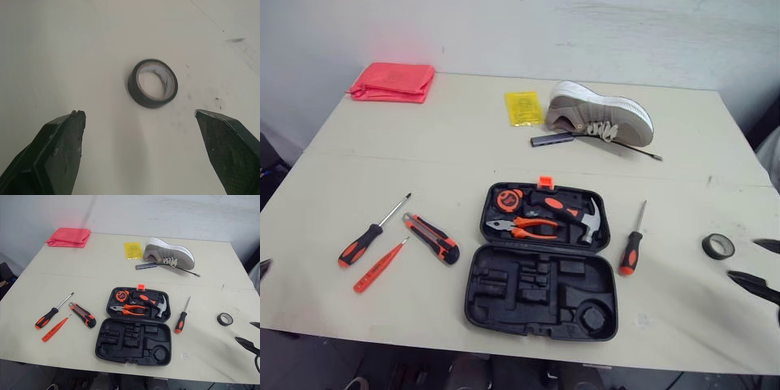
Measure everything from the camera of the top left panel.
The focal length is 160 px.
**Question:** The small black tape roll at (143, 101) — how wide is it in reality?
**Answer:** Roughly 1.8 in

